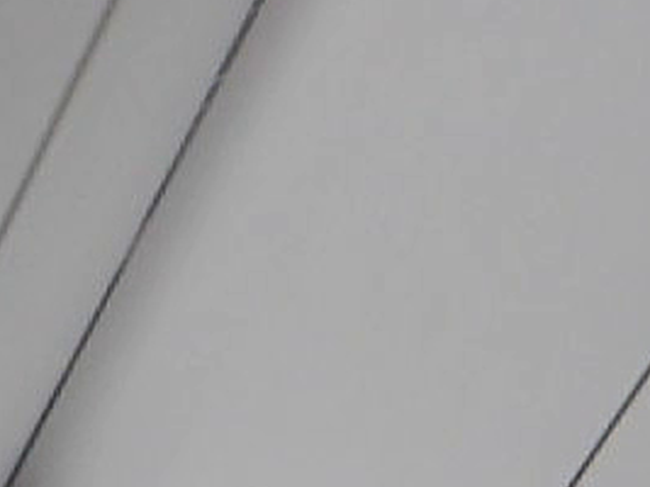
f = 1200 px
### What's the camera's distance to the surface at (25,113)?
0.594 m.

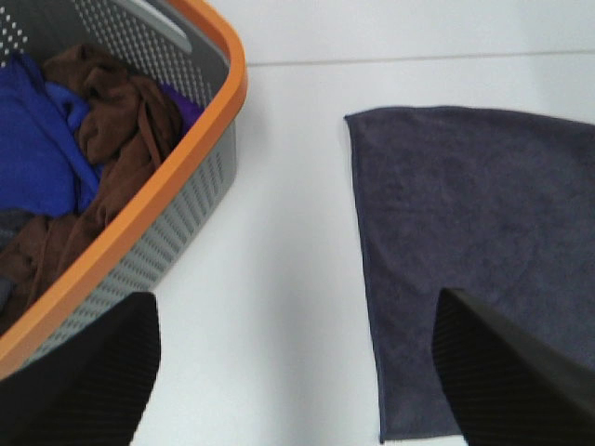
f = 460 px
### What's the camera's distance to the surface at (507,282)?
0.457 m.

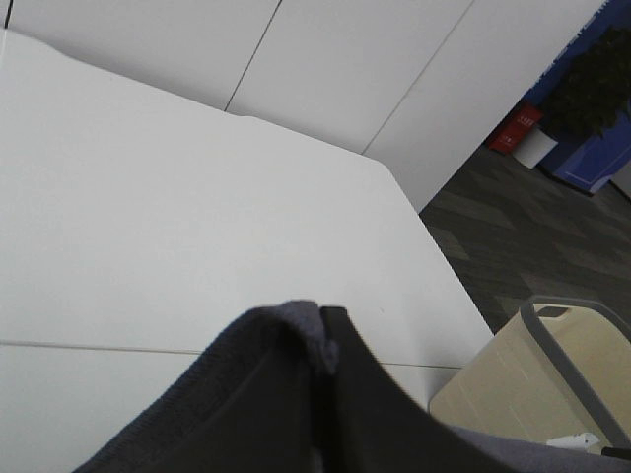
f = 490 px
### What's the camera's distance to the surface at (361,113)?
1.183 m.

